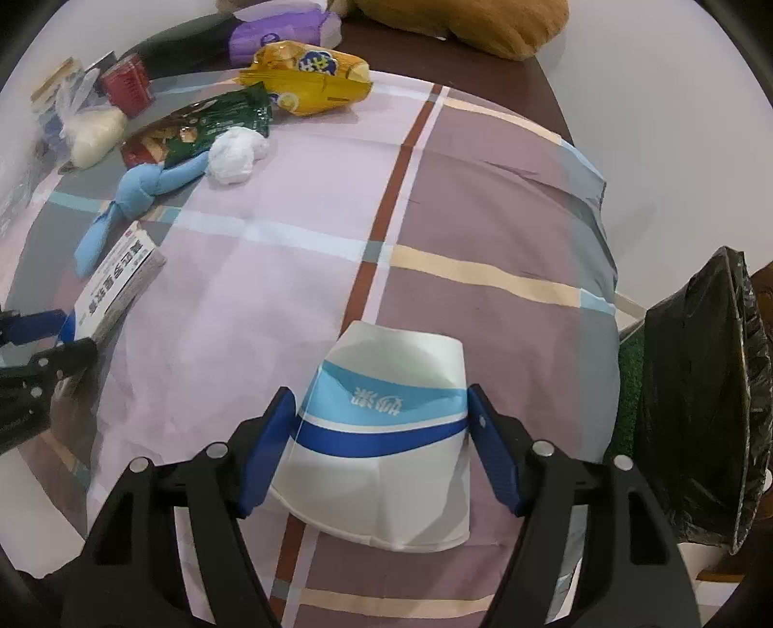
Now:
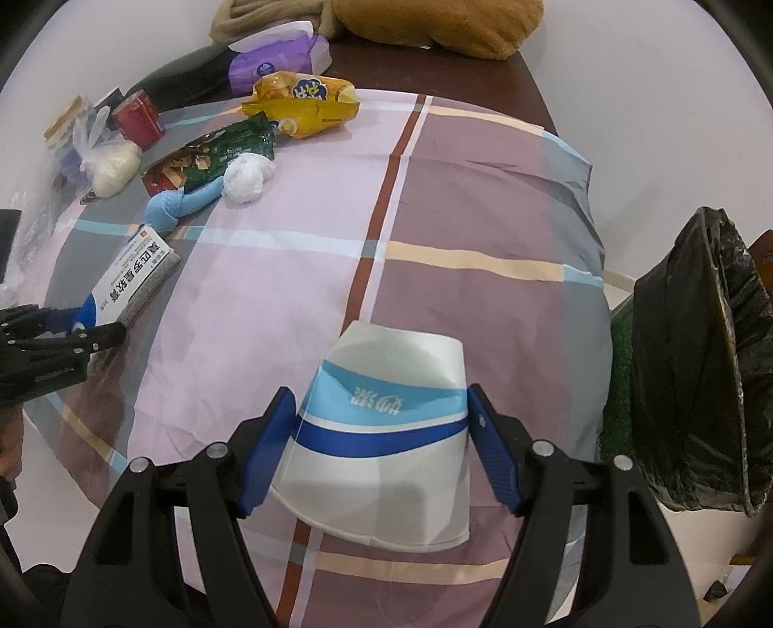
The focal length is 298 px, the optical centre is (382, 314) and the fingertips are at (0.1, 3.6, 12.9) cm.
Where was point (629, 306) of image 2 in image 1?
[638, 336]
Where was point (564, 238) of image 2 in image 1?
[582, 260]
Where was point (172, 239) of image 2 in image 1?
[145, 220]
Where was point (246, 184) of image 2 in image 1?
[234, 163]
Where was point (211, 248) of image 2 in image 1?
[189, 235]
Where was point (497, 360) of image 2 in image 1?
[509, 392]
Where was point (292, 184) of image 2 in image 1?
[286, 166]
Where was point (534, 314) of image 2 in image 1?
[550, 342]
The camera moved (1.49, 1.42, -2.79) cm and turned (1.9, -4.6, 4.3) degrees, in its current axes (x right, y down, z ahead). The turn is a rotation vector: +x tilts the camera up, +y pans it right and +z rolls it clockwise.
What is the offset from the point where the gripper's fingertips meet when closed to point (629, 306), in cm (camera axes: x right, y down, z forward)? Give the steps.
In image 1: (638, 336)
Lens distortion: too large to triangulate
Depth by eye: about 17.7 cm
Right of the camera: about 19.7 cm
Down from the camera: about -0.6 cm
Offset = (right, down, depth) - fingertips = (19.7, -0.6, 17.7) - (0.1, 3.6, 12.9) = (19.6, -4.2, 4.8) cm
Is that point where the fingertips would close? no
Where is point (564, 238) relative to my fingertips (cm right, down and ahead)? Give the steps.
In image 1: (582, 260)
Lens distortion: too large to triangulate
Depth by eye: about 20.4 cm
Right of the camera: about 14.8 cm
Down from the camera: about -6.1 cm
Offset = (right, down, depth) - fingertips = (14.8, -6.1, 20.4) - (0.1, 3.6, 12.9) = (14.7, -9.7, 7.5) cm
Is that point where the fingertips would close? no
